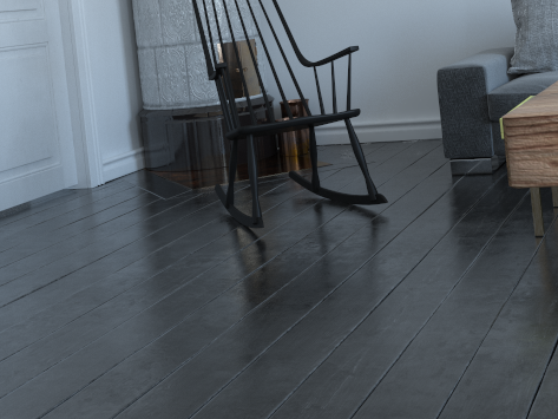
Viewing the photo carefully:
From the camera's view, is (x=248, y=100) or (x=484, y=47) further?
(x=484, y=47)

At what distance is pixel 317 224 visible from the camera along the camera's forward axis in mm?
3981

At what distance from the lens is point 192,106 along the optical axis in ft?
18.4

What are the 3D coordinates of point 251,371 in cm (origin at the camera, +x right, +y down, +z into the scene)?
(-6, 36, 252)

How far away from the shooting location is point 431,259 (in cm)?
329

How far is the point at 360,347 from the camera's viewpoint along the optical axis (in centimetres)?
258

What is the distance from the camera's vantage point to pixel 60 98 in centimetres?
536

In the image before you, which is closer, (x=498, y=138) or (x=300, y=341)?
(x=300, y=341)

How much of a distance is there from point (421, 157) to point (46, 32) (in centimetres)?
199

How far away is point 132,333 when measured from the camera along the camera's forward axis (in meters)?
2.92

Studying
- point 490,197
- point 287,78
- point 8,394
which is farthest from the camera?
point 287,78

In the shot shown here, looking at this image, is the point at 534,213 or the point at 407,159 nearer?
the point at 534,213

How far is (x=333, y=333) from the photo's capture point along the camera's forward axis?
2.71 m

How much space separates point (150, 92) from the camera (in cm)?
573

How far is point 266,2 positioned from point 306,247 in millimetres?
2731

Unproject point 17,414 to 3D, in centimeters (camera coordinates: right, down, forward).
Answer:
(-57, 44, 244)

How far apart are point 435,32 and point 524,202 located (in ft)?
6.51

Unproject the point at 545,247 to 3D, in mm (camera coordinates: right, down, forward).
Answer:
(829, 117, 3263)

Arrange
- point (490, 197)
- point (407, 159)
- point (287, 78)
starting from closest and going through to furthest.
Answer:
point (490, 197)
point (407, 159)
point (287, 78)

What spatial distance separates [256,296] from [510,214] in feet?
3.68

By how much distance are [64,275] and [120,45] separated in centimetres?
240

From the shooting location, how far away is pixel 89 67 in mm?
5448

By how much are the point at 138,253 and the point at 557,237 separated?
1487 mm
